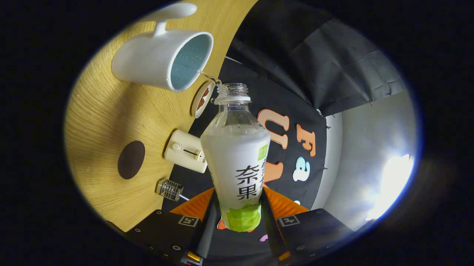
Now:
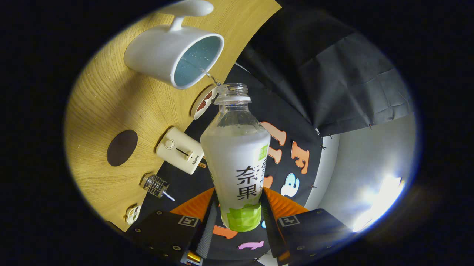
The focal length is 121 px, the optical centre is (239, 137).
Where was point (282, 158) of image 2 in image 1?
[289, 142]
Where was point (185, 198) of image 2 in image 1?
hidden
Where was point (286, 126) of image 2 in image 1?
[287, 111]
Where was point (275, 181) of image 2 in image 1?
[286, 167]
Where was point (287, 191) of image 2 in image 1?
[300, 175]
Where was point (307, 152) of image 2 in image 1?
[312, 134]
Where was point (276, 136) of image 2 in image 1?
[279, 121]
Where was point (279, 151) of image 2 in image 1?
[285, 136]
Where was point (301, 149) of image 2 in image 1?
[306, 131]
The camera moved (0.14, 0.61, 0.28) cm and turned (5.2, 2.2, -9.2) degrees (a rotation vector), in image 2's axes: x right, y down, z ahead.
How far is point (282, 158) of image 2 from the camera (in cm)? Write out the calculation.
In image 1: (289, 142)
Lens distortion: small
With the camera's turn undone = (289, 142) rotated by (-5.2, -2.2, 9.2) degrees = (282, 160)
Disparity in y = 160 - 158 = 2 px, too small to triangulate
Depth ≈ 83.5 cm
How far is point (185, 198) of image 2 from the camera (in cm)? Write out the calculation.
In image 1: hidden, so can't triangulate
Depth ≈ 50.2 cm
